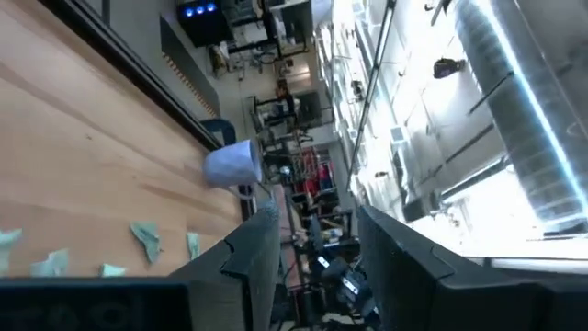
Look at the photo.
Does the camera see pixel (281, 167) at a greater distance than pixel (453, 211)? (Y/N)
Y
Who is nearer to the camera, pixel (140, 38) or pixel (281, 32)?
Pixel (140, 38) is closest.
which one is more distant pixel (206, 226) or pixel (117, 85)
pixel (206, 226)
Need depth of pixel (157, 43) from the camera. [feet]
8.7 feet or so.
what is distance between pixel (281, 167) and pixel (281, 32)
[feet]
Just about 6.2 feet.
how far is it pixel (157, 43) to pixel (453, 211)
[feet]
About 11.0 feet apart.
